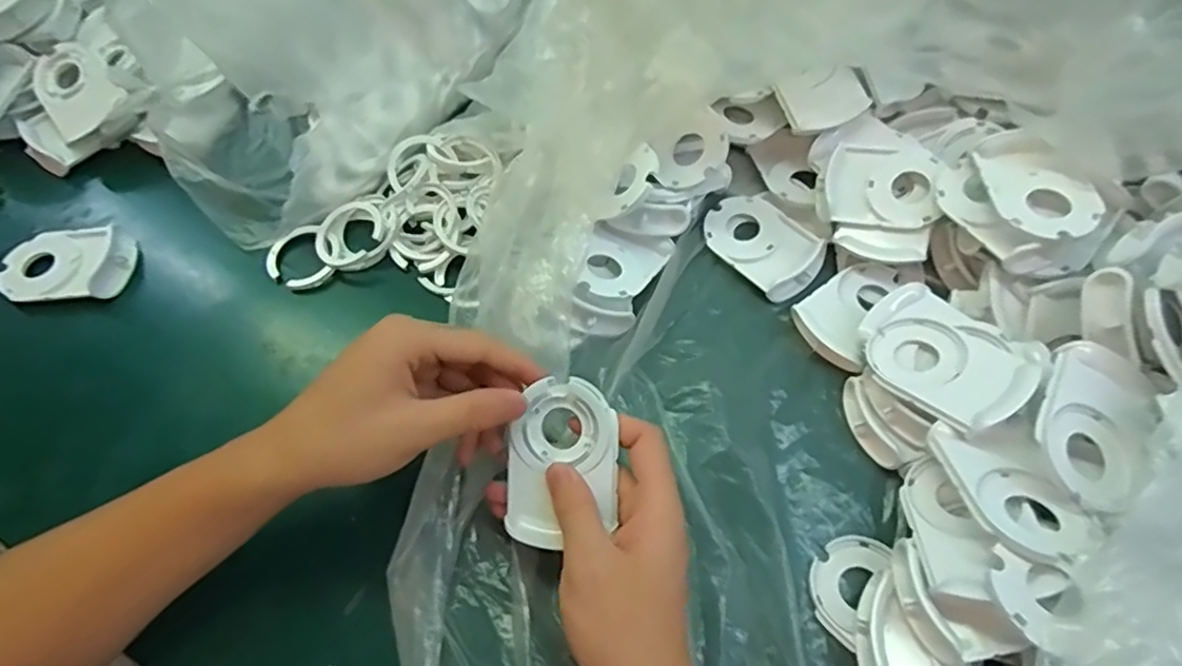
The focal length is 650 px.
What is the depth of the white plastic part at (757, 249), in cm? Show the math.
Opposite edges: (719, 202), (811, 281)
Physical size ≈ 8.4 cm
Size in pixels = √((811 - 719)² + (281 - 202)²) = 121 px
Depth = focal length × physical size / size in pixels = 650 × 8.4 / 121 = 45.1 cm
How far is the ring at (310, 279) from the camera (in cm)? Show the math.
Opposite edges: (319, 225), (270, 277)
Physical size ≈ 5.0 cm
Size in pixels = √((319 - 270)² + (277 - 225)²) = 71 px
Depth = focal length × physical size / size in pixels = 650 × 5.0 / 71 = 45.8 cm
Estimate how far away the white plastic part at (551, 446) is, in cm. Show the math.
Opposite edges: (551, 376), (550, 550)
Physical size ≈ 8.8 cm
Size in pixels = √((551 - 550)² + (550 - 376)²) = 174 px
Depth = focal length × physical size / size in pixels = 650 × 8.8 / 174 = 32.9 cm
